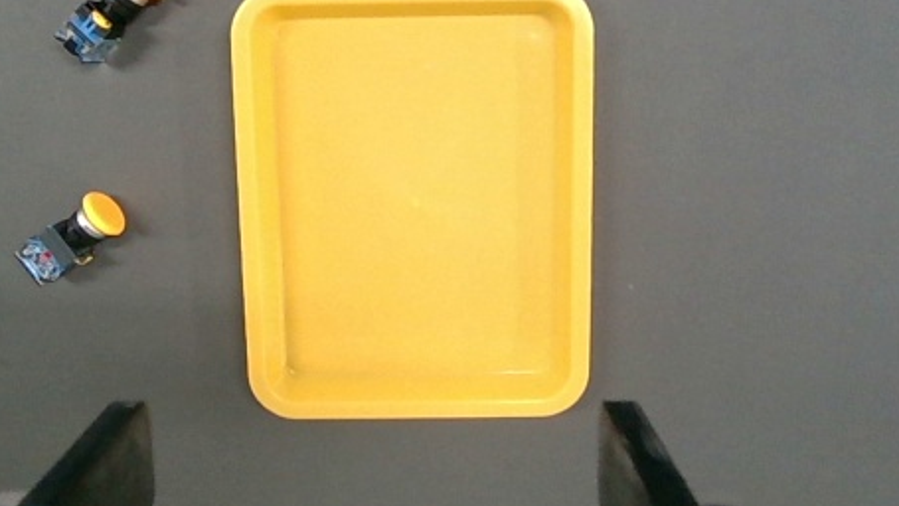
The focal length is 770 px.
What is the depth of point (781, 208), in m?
0.600
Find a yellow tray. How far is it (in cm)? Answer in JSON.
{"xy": [415, 117], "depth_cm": 59.4}
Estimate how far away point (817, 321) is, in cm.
61.2
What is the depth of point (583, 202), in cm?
58.6
